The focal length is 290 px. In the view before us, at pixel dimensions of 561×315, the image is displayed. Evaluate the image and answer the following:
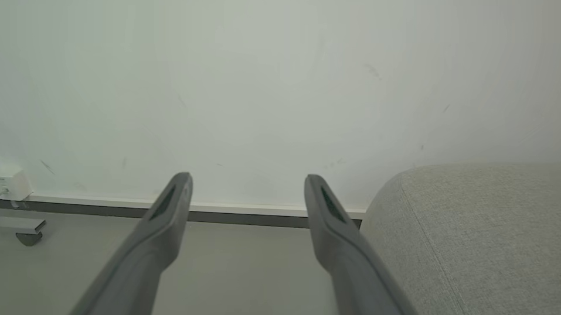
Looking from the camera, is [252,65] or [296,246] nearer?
[252,65]

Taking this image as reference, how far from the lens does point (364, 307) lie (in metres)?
0.064

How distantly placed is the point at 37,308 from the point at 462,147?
1027 mm

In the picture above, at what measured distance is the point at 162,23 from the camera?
0.586 meters

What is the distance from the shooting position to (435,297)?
283mm

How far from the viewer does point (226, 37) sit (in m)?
0.592

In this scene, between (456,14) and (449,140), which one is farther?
(449,140)

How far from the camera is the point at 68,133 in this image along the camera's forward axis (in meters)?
0.731

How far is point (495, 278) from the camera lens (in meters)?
0.266

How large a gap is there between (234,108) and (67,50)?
0.420 metres

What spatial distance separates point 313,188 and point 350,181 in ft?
2.156

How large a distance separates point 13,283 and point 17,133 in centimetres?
41.4

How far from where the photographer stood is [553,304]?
232 mm

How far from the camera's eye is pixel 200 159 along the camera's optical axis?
0.738 metres

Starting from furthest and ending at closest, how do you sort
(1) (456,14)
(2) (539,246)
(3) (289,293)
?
(3) (289,293) > (1) (456,14) > (2) (539,246)

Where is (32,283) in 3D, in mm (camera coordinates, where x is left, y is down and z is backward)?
(618, 315, -635)

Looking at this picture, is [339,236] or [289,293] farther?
[289,293]

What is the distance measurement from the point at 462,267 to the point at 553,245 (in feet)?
0.272

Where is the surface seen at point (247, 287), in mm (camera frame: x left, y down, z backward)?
(77, 299, -646)

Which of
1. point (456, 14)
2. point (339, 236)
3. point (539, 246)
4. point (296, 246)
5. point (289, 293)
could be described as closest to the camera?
point (339, 236)

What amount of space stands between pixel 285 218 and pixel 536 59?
633 millimetres

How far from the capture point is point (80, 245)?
75.1cm

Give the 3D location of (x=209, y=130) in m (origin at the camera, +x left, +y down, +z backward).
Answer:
(0.176, -0.066, -0.697)
